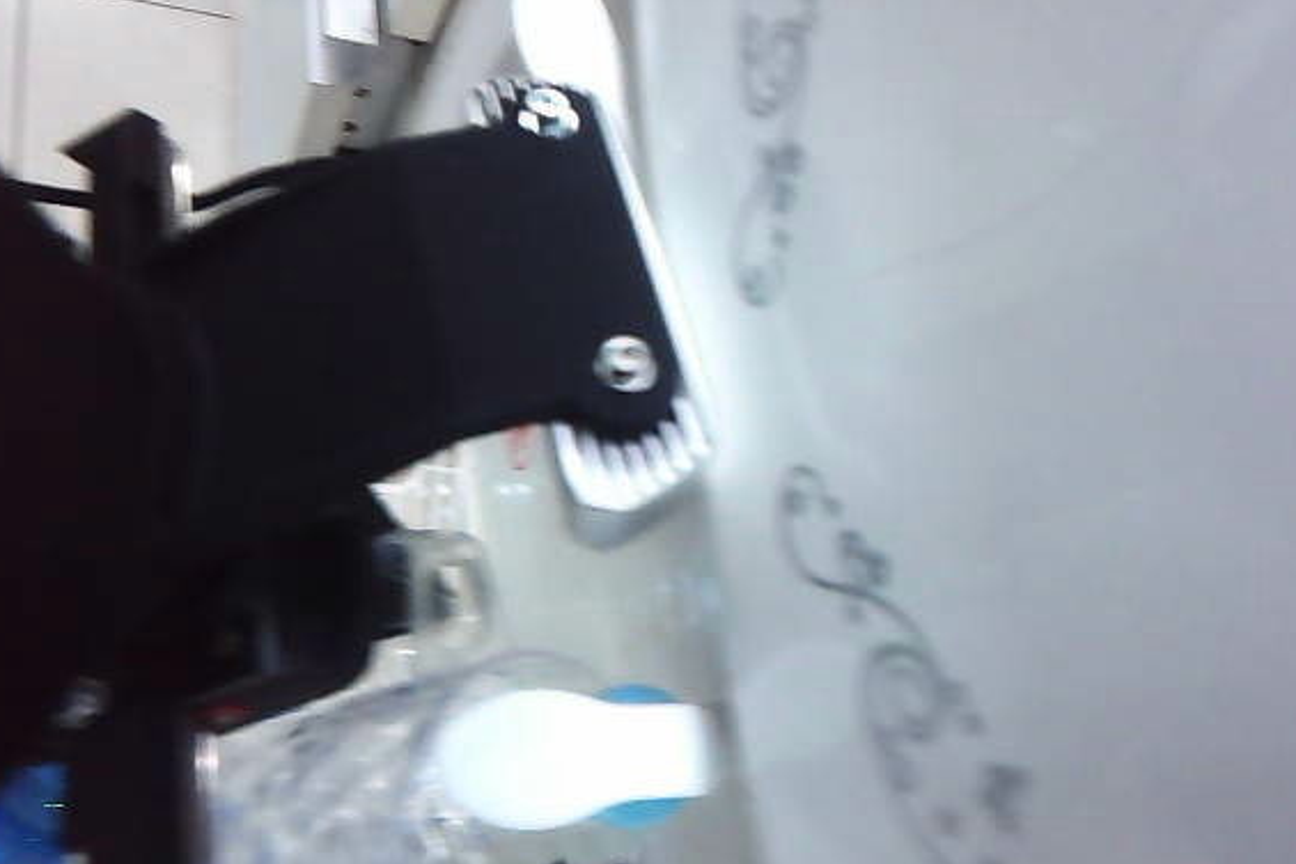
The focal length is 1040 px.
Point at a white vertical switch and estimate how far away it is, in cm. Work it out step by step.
Position in the image: (544, 757)
Opposite edges: (571, 693), (571, 826)
Apparent span = 826 − 693 = 133 px
Actual span ≈ 2.0 cm
Distance from the camera = focal length × actual span / apparent span = 1040 × 2.0 / 133 = 15.6 cm
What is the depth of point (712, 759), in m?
0.175
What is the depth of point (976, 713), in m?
0.117
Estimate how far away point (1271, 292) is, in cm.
8.7
